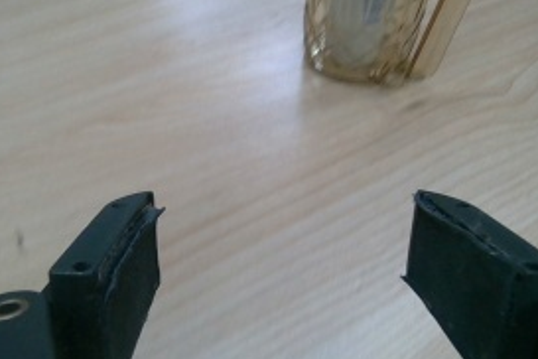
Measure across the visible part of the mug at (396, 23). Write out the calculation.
True span: about 9.0 cm
Endpoints: (304, 23), (458, 23)
Span in the image = 458 - 304 = 154 px
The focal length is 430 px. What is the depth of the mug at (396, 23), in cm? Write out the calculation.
Depth = focal length * true span / span in the image = 430 * 9.0 / 154 = 25.1 cm
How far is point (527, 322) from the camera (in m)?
0.072
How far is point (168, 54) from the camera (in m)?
0.305
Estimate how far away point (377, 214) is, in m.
0.210
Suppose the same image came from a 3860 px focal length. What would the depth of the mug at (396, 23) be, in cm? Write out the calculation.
Depth = focal length * true span / span in the image = 3860 * 9.0 / 154 = 225.6 cm
